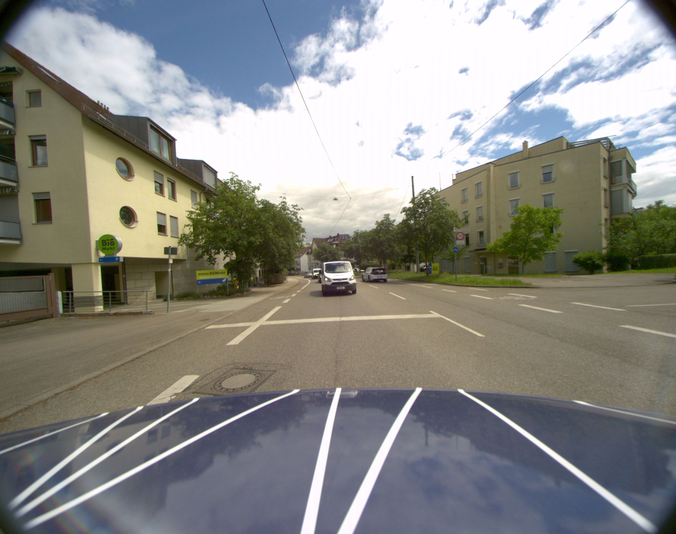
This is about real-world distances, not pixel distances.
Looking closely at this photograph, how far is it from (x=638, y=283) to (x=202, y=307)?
22710 millimetres

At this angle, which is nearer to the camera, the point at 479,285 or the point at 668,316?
the point at 668,316

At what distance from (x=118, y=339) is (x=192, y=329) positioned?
183 cm

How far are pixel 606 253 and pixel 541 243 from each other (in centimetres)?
631

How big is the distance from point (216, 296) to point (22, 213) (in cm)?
980

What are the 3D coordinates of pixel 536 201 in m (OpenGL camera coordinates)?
(20.35, 7.02, -24.47)

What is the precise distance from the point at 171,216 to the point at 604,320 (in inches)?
905

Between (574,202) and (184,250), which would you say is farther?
(574,202)

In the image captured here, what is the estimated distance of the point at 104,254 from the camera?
38.6 feet

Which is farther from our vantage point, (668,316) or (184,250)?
(184,250)

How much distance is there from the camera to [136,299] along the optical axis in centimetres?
1557

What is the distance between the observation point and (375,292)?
1476 cm

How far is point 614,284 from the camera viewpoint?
12.3 meters

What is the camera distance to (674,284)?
36.3 ft

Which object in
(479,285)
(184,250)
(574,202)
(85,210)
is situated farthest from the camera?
(574,202)

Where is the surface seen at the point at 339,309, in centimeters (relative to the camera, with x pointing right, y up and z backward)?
(2, -159, -959)

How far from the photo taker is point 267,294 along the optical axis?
752 inches

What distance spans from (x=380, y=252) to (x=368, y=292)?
20.6m

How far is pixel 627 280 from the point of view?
13.0 m

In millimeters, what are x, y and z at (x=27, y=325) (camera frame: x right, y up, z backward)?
(-11147, -2002, -8482)

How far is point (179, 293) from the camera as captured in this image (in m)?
18.2

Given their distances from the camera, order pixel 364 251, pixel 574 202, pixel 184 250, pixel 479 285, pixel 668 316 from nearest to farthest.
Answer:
pixel 668 316
pixel 479 285
pixel 184 250
pixel 574 202
pixel 364 251

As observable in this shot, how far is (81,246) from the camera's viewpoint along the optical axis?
11.5 m
